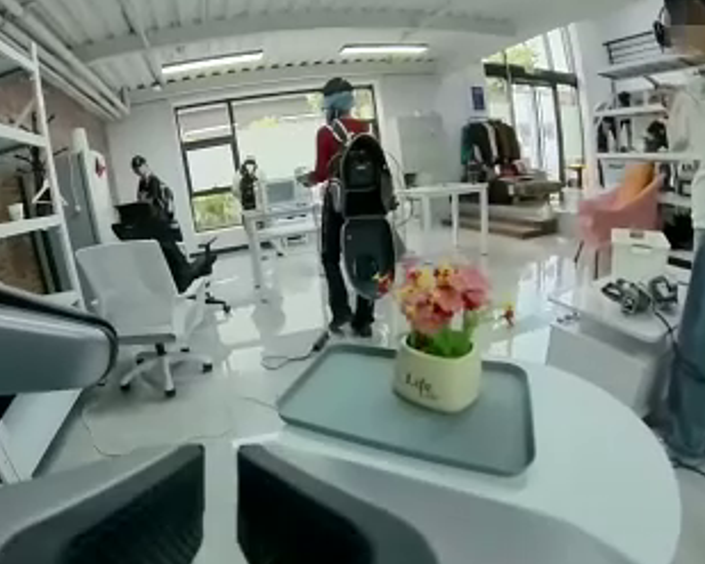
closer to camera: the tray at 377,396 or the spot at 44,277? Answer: From the camera's viewpoint, the closer of the tray at 377,396 and the spot at 44,277 is the tray at 377,396.
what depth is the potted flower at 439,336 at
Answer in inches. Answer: In camera coordinates, the potted flower at 439,336 has a depth of 19.4in.
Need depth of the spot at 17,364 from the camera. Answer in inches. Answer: In this image, the depth of the spot at 17,364 is roughly 2.7in.
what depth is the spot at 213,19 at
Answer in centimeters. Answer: From the lens, the spot at 213,19 is about 288.8cm away.
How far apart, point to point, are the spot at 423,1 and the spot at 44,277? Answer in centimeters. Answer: The distance from the spot at 423,1 to the spot at 44,277 is 473.8cm.
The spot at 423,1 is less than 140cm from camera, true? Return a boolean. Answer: false
